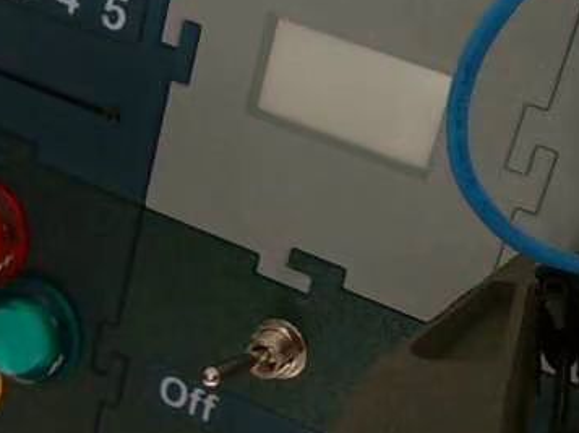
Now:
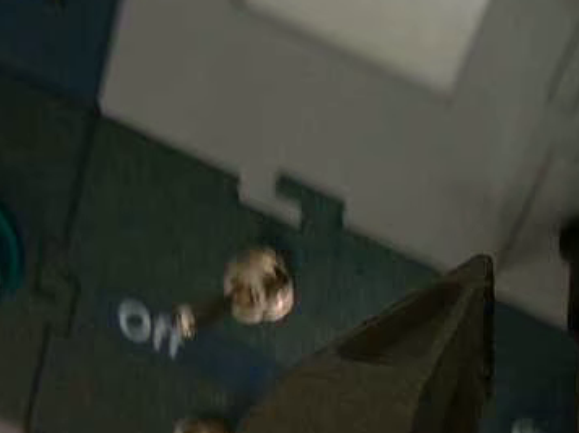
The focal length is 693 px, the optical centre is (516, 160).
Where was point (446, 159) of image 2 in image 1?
[427, 224]
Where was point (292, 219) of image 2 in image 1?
[303, 284]
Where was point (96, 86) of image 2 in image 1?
[144, 188]
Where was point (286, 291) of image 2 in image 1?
[299, 351]
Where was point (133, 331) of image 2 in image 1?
[172, 397]
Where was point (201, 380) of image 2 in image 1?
out of view
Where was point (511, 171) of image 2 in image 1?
[482, 229]
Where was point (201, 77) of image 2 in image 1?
[226, 171]
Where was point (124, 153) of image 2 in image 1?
[164, 240]
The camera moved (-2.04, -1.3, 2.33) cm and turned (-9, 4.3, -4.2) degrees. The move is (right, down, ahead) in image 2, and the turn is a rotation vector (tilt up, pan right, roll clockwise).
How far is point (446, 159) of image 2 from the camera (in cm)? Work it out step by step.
Same point in image 1: (427, 224)
Lens distortion: small
Corrected for the turn = (427, 224) rotated by (9, -4.3, 4.2) degrees = (373, 106)
Disparity in x = 373 - 446 = -73 px
Pixels from centre = 373 - 516 = -143 px
Depth = (focal length * move right - pixels from centre * move ahead) / disparity = (693 * (-2.04) - (-143) * 2.33) / (-73) = (-1413.72 - (-333.19)) / (-73) = -1080.53 / (-73) = 14.8 cm
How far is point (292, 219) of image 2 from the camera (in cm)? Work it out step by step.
Same point in image 1: (303, 284)
Lens distortion: small
Corrected for the turn = (303, 284) rotated by (9, -4.3, 4.2) degrees = (243, 158)
Disparity in y = 158 - 219 = -61 px
Pixels from centre = 158 - 160 = -2 px
Depth = (focal length * move down - pixels from centre * move ahead) / disparity = (693 * (-1.3) - (-2) * 2.33) / (-61) = (-900.9 - (-4.66)) / (-61) = -896.24 / (-61) = 14.7 cm
